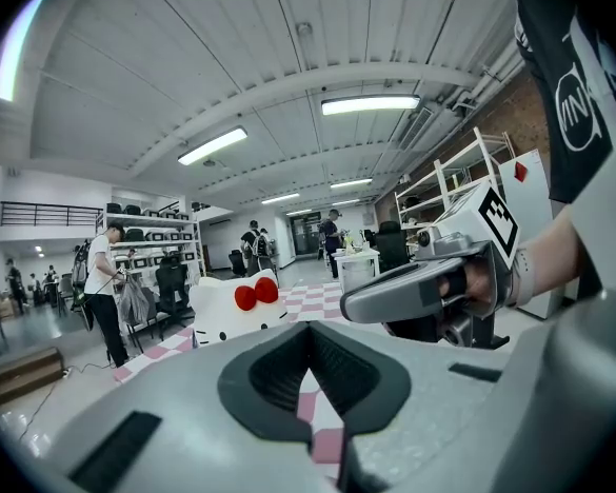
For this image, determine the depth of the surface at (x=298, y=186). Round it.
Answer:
5.0 m
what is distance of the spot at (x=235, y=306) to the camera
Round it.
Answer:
0.3 m
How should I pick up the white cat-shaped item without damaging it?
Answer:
Grip it gently by its sides
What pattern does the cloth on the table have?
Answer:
It has a pink and white checkered pattern.
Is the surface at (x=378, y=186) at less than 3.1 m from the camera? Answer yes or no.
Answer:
no
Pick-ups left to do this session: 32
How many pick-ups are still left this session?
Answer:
32 pick-ups
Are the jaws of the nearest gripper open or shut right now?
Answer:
Open
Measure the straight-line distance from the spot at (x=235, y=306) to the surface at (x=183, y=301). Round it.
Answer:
2.5 m
